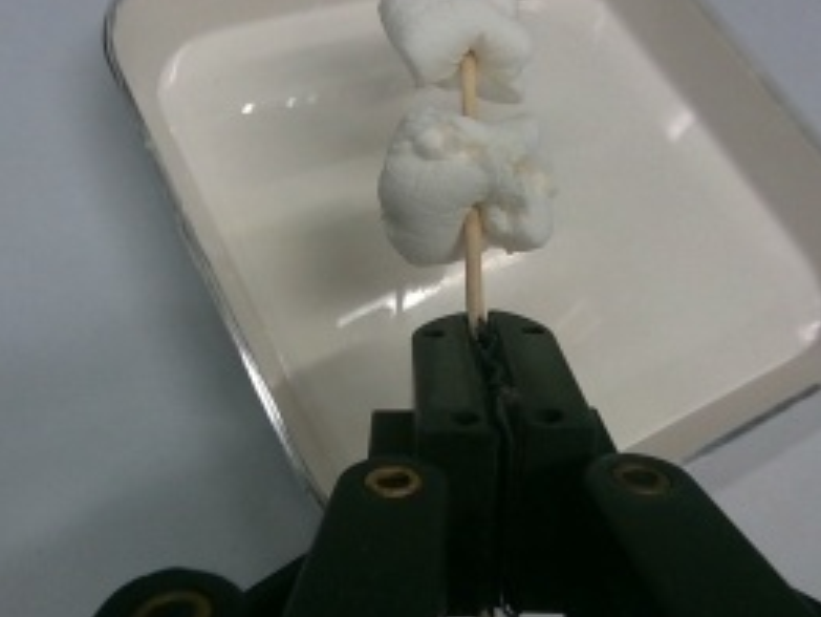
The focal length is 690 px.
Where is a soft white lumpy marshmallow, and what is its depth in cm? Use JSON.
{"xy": [460, 162], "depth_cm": 9.1}
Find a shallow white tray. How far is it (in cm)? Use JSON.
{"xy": [709, 284], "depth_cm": 16.7}
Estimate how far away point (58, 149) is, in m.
0.152
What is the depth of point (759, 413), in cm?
15.3
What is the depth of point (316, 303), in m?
0.146
